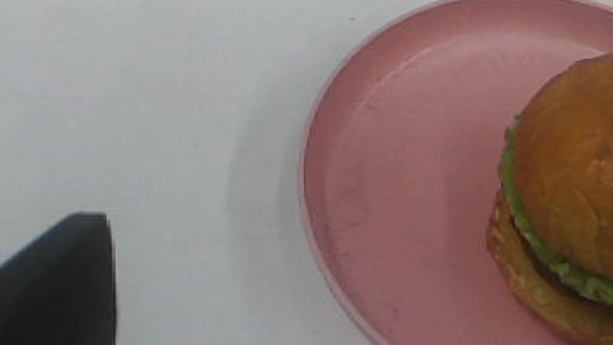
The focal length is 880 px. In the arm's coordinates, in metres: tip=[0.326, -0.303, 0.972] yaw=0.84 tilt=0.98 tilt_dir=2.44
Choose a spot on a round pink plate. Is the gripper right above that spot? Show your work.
Round pink plate: pixel (395, 169)
Going straight down, the gripper lands: below the picture
Error right in the picture ≈ 0.004 m
Error up in the picture ≈ 0.145 m
Picture right, in the arm's axes = (cos(yaw), sin(yaw)) = (cos(0.84), sin(0.84)) = (0.667, 0.745)
Picture up, in the arm's axes = (-sin(yaw), cos(yaw)) = (-0.745, 0.667)
Move = error right * picture right + error up * picture up = 0.004 * (0.667, 0.745) + 0.145 * (-0.745, 0.667) = (-0.105, 0.100) m
Goal = tip + move = (0.326, -0.303) + (-0.105, 0.100) = (0.221, -0.203) m
Length of the move = sqrt((-0.105)^2 + 0.100^2) = 0.145 m
Lined up (within 0.02 m)? 0.145 >= 0.02, so no
